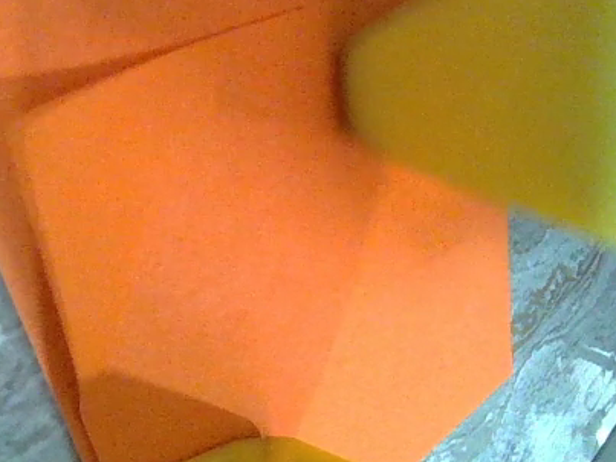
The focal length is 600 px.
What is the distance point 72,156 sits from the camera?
0.200 feet

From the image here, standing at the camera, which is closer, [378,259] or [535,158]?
[535,158]

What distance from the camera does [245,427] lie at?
86 mm

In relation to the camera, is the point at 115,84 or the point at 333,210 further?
the point at 333,210

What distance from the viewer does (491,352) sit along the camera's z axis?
13.5cm

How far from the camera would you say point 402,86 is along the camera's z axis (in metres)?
0.08

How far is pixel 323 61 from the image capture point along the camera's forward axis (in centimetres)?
8.4

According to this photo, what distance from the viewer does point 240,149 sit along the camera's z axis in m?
0.08

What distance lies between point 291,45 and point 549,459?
0.15 m

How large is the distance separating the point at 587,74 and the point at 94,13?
0.05m

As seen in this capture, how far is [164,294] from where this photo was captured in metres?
0.07

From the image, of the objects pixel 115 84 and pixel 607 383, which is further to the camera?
pixel 607 383

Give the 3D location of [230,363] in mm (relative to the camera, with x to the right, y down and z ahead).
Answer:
(-11, 18, 82)

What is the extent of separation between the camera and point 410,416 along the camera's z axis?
0.12 metres

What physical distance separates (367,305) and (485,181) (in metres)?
0.03

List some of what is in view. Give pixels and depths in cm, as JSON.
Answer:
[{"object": "paper", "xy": [216, 217], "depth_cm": 7.6}]

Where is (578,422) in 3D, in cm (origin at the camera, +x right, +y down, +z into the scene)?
(8.2, 5.9, 18.8)
